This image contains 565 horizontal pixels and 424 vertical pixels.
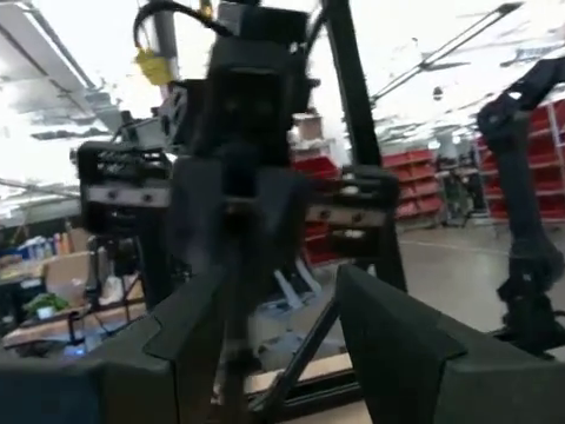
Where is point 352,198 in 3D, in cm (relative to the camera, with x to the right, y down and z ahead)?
(4.0, -0.8, 22.6)

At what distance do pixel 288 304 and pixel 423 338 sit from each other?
2914 mm

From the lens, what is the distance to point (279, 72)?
0.20 metres

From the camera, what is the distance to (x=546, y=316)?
26.74 inches

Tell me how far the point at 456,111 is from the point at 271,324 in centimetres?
387.2

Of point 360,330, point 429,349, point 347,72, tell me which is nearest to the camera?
point 429,349

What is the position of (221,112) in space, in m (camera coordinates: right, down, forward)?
(-0.034, -0.055, 0.211)

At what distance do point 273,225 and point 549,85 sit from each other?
673mm

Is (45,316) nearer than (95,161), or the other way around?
(95,161)

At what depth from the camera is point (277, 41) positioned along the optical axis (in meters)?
0.21

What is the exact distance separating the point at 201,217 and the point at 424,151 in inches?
210.54

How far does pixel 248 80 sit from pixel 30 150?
508.3 cm

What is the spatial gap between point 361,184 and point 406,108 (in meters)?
5.25

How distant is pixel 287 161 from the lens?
232 mm

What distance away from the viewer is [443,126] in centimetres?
511.1

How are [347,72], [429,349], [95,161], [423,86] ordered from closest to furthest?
[429,349]
[95,161]
[347,72]
[423,86]

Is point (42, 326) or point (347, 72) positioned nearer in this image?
point (347, 72)

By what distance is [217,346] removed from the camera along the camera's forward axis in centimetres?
8.8

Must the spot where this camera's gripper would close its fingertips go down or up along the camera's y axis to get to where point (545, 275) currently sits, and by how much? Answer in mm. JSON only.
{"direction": "down", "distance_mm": 86}

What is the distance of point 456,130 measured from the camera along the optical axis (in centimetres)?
512.8

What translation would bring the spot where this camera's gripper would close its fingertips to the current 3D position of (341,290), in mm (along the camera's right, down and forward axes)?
(15, 1, -7)

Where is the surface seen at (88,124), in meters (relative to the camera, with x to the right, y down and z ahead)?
(-2.320, -1.051, 4.376)

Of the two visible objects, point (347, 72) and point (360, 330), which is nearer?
point (360, 330)

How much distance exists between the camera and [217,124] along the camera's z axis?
215 mm

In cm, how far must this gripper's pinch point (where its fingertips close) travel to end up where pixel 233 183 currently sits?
11.1

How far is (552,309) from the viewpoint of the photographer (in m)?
0.70

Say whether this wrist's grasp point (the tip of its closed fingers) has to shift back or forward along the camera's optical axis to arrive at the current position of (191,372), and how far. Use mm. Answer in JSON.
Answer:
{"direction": "back", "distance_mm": 48}
